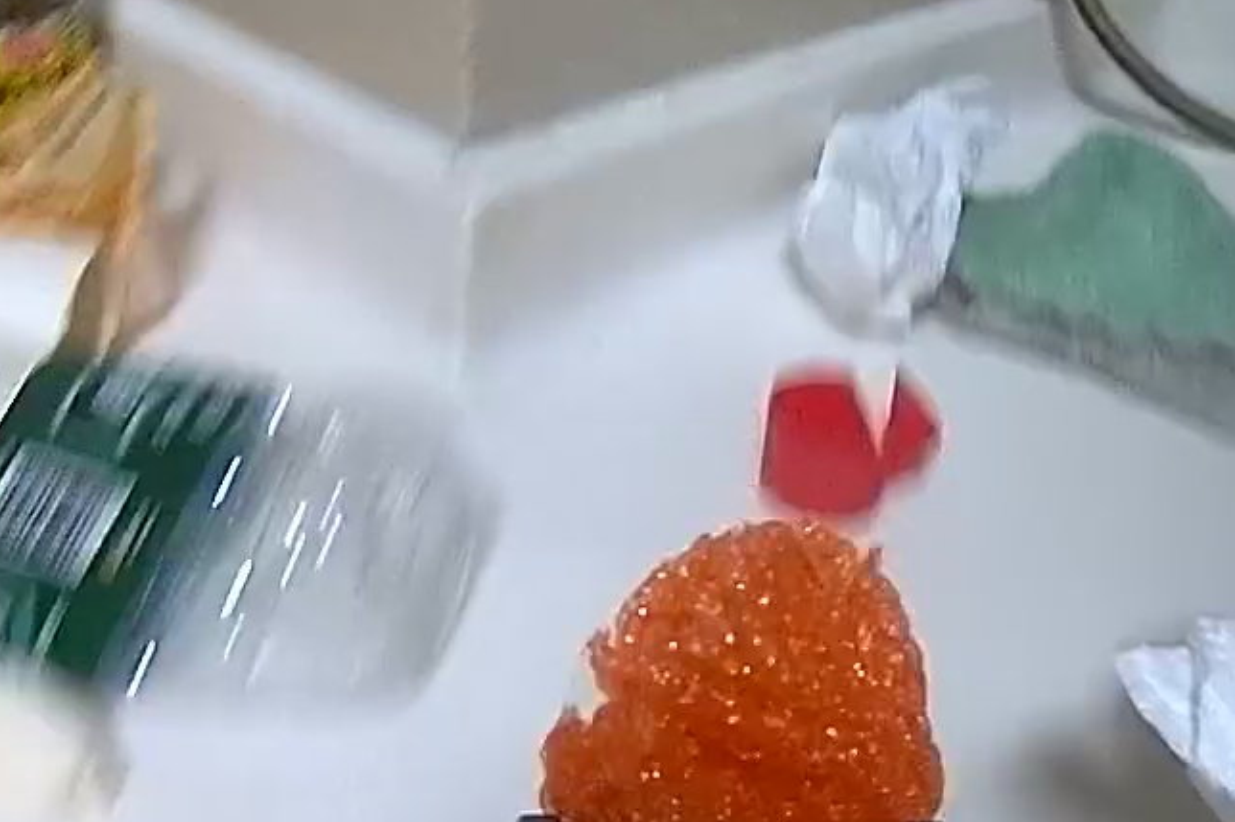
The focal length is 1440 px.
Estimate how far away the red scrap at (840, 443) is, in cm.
37.3
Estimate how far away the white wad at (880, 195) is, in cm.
41.5
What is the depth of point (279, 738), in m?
0.277
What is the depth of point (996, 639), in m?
0.331
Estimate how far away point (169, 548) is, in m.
0.283
